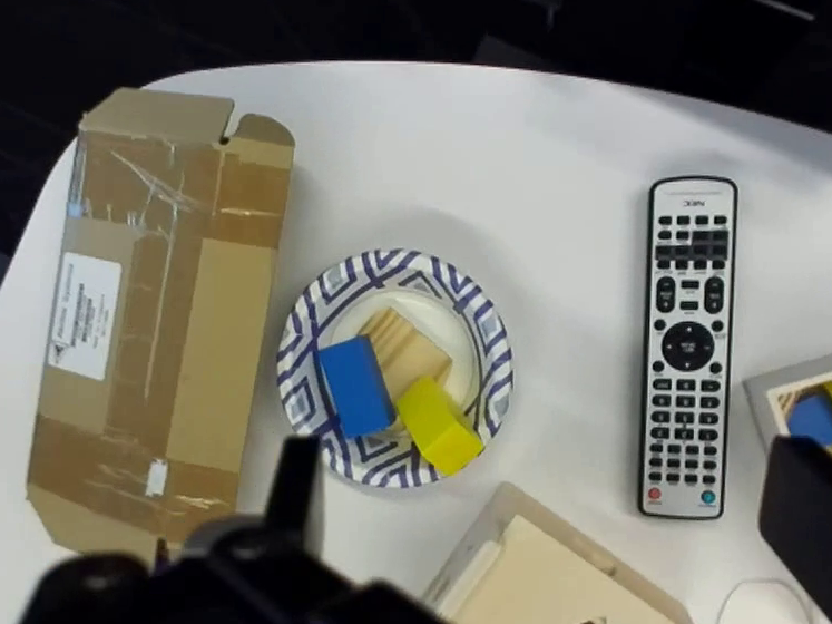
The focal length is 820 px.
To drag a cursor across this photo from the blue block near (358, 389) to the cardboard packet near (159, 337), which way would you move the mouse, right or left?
Left.
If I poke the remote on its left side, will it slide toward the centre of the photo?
No.
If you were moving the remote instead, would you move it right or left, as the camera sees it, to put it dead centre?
Left.
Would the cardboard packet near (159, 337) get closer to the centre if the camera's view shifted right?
No.
